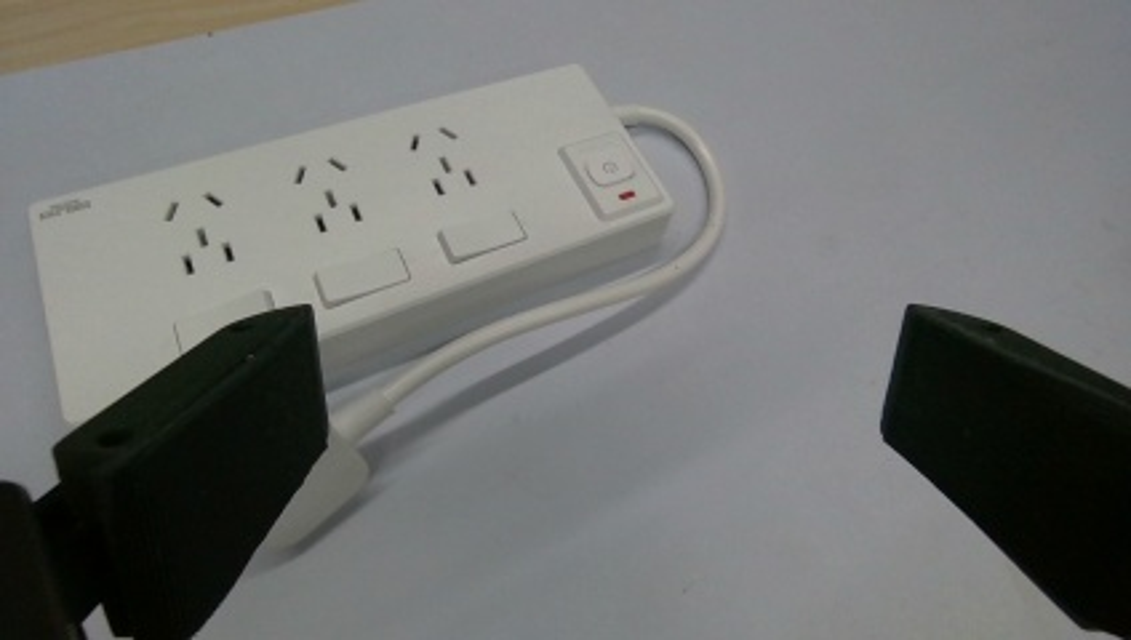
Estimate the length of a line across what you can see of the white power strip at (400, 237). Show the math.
Real size ≈ 20.7 cm
Edges: (49, 327), (652, 173)
Size in pixels = √((652 − 49)² + (327 − 173)²) = 622 px
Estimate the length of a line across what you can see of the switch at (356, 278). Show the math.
Real size ≈ 2.8 cm
Edges: (321, 290), (405, 262)
Size in pixels = √((405 − 321)² + (290 − 262)²) = 89 px
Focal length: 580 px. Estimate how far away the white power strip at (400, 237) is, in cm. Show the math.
Depth = focal length × real size / size in pixels = 580 × 20.7 / 622 = 19.3 cm
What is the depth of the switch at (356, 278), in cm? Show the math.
Depth = focal length × real size / size in pixels = 580 × 2.8 / 89 = 18.2 cm
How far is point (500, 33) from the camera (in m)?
0.288
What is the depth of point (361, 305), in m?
0.189
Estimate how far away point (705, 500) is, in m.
0.201
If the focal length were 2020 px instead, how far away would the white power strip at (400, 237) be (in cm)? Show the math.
Depth = focal length × real size / size in pixels = 2020 × 20.7 / 622 = 67.2 cm
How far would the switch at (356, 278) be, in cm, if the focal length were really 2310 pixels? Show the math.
Depth = focal length × real size / size in pixels = 2310 × 2.8 / 89 = 72.7 cm
